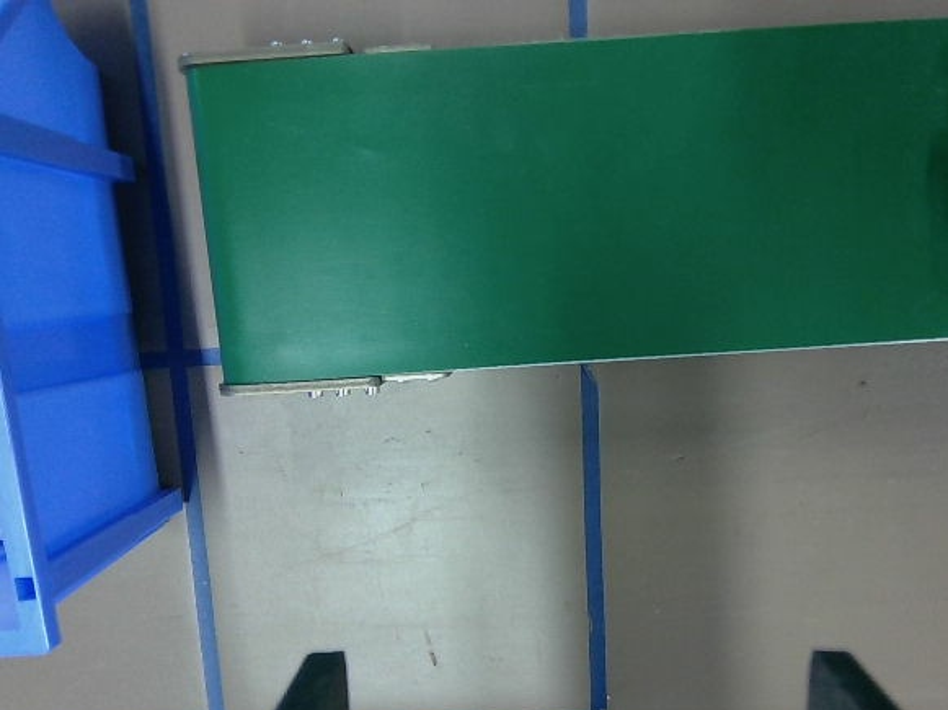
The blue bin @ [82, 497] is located 12.2 inches from the end effector's fingertips.
